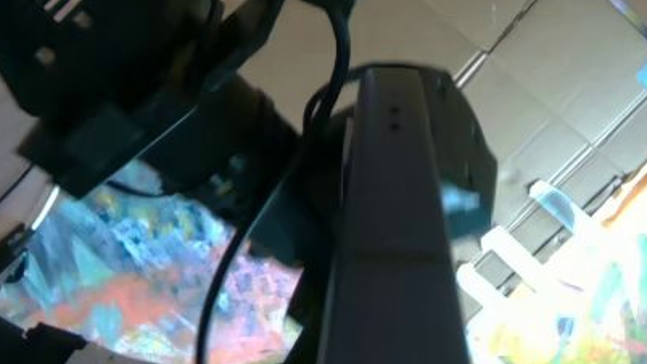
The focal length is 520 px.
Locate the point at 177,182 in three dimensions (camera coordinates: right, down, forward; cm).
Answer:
(-6.0, 0.0, 22.1)

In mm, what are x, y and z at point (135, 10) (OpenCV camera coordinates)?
(-63, -58, 178)

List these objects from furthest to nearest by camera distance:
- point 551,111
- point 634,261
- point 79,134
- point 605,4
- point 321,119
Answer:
point 634,261 > point 551,111 > point 605,4 > point 321,119 > point 79,134

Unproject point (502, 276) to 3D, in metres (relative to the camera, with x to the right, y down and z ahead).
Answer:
(0.406, 0.212, 1.171)

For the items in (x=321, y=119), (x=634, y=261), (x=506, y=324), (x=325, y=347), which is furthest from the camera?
(x=506, y=324)

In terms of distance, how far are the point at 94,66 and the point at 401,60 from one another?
2.750ft

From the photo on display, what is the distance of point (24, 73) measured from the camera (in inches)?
7.46

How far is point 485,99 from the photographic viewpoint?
39.15 inches

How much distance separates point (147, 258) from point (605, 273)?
1.023 m

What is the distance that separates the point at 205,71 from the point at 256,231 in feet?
0.258

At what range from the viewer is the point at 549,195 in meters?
1.078

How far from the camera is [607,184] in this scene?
1.060 metres

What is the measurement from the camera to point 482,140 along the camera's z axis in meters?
0.226

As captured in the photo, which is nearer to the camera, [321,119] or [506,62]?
[321,119]

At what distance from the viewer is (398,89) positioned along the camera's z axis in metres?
0.119

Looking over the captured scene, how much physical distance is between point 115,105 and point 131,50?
20mm

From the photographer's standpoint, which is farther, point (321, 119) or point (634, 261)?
point (634, 261)

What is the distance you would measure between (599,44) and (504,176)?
1.024 feet

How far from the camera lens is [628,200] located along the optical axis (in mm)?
1071

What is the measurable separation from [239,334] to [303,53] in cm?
68.7

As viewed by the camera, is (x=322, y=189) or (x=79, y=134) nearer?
(x=79, y=134)

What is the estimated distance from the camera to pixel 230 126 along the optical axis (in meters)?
0.215

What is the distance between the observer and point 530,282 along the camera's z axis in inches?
46.22
